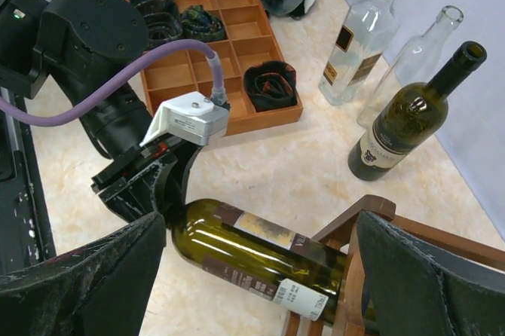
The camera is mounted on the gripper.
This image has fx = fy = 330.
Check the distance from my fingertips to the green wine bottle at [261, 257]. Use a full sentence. The gap from the gripper tips to the green wine bottle at [261, 257] is around 6.9 inches.
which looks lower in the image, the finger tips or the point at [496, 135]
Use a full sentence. The finger tips are lower in the image.
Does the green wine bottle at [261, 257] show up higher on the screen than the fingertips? No.
